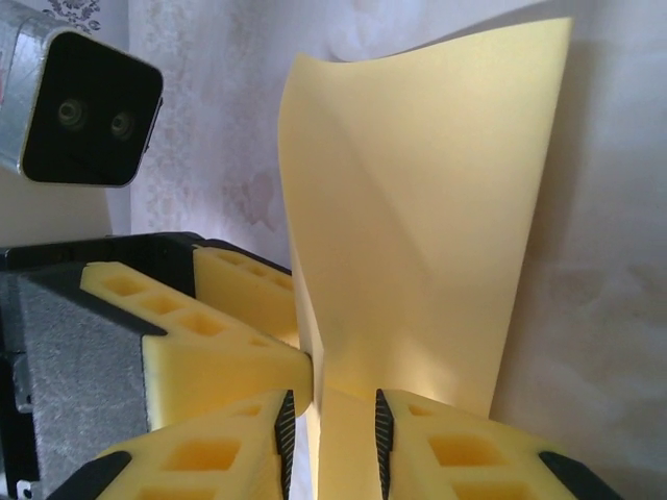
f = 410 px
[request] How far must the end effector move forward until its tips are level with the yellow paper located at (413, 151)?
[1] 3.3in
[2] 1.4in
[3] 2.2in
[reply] 2
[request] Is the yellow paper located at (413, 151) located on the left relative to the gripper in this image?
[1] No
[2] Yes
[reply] 1
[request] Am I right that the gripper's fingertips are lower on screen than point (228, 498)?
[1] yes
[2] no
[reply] 2
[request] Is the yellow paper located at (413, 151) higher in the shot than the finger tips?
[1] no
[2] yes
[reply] 2
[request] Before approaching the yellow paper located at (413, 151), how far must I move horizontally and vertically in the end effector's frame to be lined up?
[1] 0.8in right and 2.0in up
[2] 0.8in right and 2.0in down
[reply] 1
